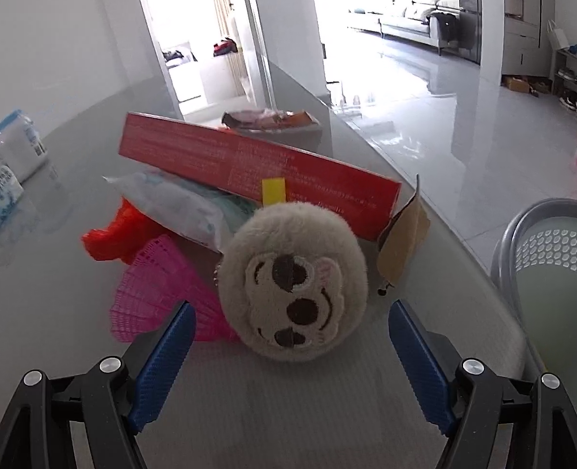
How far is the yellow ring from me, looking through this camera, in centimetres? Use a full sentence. I can't answer that: there isn't a yellow ring in the photo.
what is distance of the spot at x=252, y=422 to the camera
Answer in centimetres. Use a full sentence. The scene depth at the spot at x=252, y=422 is 12.7 cm.
At which pixel can you see a plush toy, and how far away, in centimetres? x=293, y=281, 11.6 cm
Where in the image do you see the sofa, and how far from the camera (in centimetres)? x=406, y=23, 362.7 cm
What's the distance to the spot at x=240, y=351 from the camera position, in centimetres? Use a full sentence. The camera sees the spot at x=240, y=351 at a depth of 15.7 cm.
